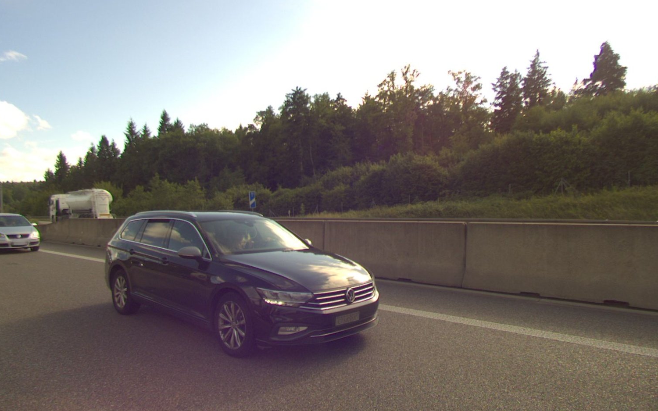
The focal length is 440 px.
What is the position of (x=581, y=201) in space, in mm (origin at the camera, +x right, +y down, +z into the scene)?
(15205, -258, 26624)

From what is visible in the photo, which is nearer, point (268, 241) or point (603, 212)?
point (268, 241)

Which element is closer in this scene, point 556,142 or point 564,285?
point 564,285

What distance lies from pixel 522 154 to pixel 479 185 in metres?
4.09

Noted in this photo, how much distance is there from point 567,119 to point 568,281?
49458 millimetres

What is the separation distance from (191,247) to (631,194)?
28.0 meters

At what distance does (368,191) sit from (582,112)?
26795 millimetres

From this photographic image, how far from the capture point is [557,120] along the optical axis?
2011 inches

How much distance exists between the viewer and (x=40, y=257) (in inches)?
592

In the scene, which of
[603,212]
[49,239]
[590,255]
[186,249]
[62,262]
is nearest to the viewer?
[186,249]

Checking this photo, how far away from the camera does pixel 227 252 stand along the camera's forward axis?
19.8 feet

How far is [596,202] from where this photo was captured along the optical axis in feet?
84.9

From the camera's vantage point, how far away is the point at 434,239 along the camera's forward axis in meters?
8.44

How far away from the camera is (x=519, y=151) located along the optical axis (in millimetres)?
34545

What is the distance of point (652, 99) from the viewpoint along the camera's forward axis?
45368mm

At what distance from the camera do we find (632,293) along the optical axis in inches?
246

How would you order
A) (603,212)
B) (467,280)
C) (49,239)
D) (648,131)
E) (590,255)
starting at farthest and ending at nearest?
(648,131)
(603,212)
(49,239)
(467,280)
(590,255)

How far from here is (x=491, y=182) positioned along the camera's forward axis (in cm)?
3643

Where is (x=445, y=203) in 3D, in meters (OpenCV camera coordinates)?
(8.90, -0.12, 33.57)

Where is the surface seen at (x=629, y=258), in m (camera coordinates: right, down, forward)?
(4.37, 0.74, 6.44)

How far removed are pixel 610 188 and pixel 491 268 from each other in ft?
91.1

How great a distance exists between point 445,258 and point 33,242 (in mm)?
15848

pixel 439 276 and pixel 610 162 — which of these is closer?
pixel 439 276
